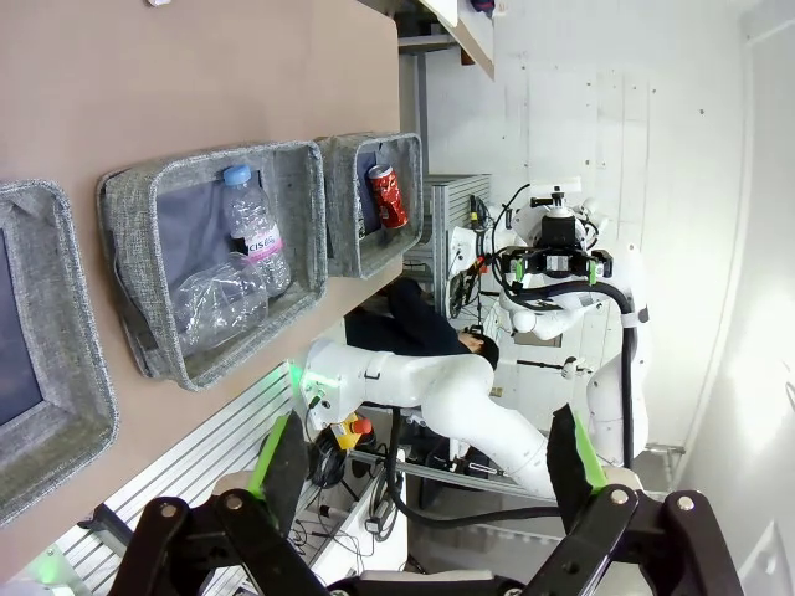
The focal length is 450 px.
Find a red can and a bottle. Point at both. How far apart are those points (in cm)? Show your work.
Red can: at (381, 176), depth ≈ 83.0 cm
Bottle: at (250, 216), depth ≈ 50.5 cm
Offset across the image ≈ 19.7 cm
Depth offset = 83.0 − 50.5 = 32.5 cm
Distance = √(offset across the image² + depth offset²) = √(19.7² + 32.5²) = 38.0 cm
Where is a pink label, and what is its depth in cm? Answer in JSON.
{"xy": [263, 245], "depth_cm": 52.2}
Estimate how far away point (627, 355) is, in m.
0.724
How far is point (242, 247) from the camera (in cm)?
51.5
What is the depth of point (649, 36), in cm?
253.4
